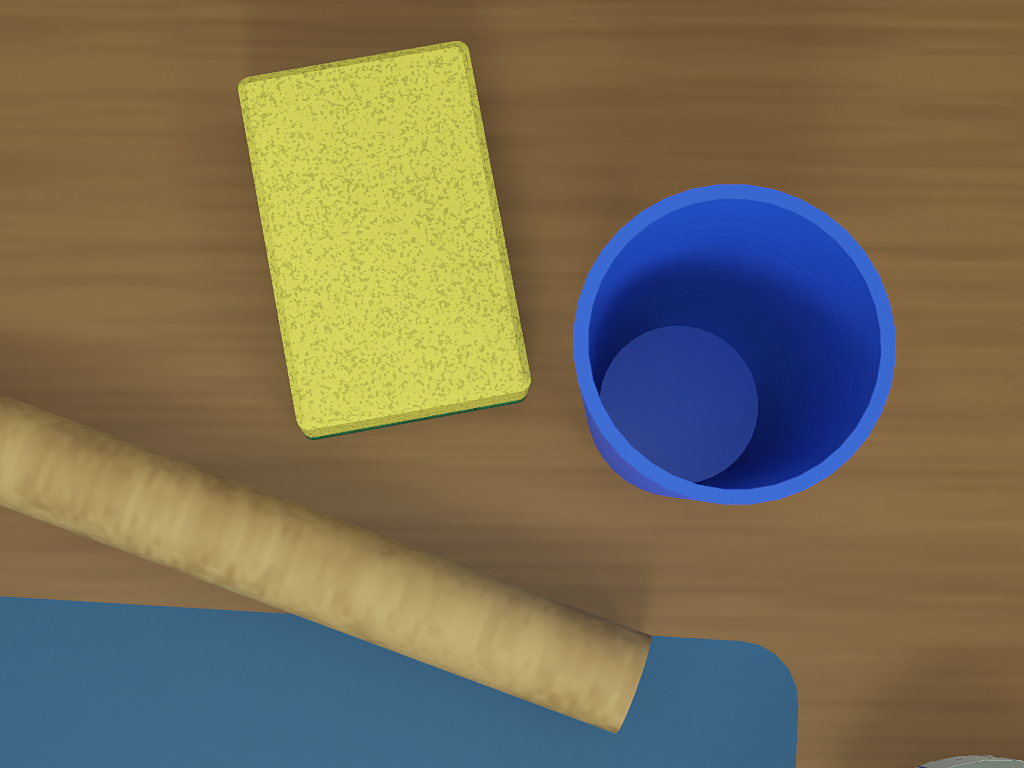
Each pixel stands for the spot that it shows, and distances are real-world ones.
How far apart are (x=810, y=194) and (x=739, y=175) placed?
0.019 meters

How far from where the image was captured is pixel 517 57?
22.70 inches

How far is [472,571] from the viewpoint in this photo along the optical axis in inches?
21.42

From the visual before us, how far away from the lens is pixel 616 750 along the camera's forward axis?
0.556 m

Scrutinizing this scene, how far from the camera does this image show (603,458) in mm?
563

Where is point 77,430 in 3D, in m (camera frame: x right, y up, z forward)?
(-0.104, -0.011, 0.542)

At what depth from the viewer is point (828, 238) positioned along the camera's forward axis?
1.510ft

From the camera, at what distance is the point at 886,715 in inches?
22.01

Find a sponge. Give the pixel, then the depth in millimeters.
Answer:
(384, 240), 542 millimeters

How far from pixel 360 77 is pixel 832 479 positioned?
0.153 m

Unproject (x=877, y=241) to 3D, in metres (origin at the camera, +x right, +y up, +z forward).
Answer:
(0.092, 0.036, 0.574)

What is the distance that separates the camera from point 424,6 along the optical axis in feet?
1.895

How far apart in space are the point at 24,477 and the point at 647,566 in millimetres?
153

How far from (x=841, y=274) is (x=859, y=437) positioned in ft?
0.120

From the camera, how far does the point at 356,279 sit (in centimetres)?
54.0

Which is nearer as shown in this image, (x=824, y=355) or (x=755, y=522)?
(x=824, y=355)

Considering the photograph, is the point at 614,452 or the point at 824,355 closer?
the point at 614,452

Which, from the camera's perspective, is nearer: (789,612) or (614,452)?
(614,452)
